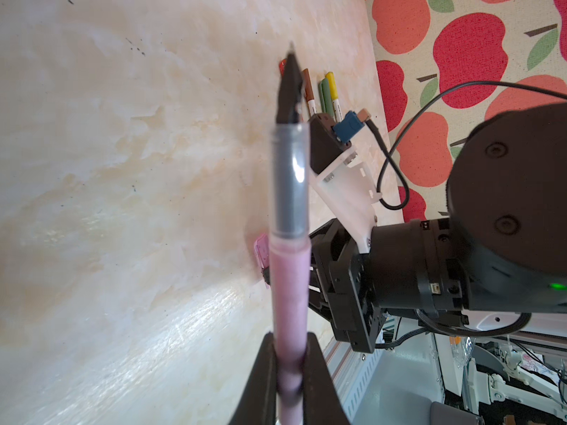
[request] What distance separates the spot at (511, 195) from the camera? Give it in cm.
[reply] 8.3 cm
[request] The spot at (48, 364) or the spot at (557, 216): which one is nearer the camera?
[reply] the spot at (557, 216)
[request] what depth is the spot at (215, 86) at
Give it in cm.
[reply] 23.5 cm
[request] From the camera, how far is the spot at (276, 329)? Give it in cm.
[reply] 8.1 cm
[request] What's the spatial distance between the spot at (557, 216) and the spot at (276, 329)? Give it in cm.
[reply] 9.8 cm
[request] Estimate depth: the spot at (119, 295). Give it in cm.
[reply] 16.4 cm
[request] How far does the camera sit from the spot at (124, 408)? Give it in cm.
[reply] 16.2 cm
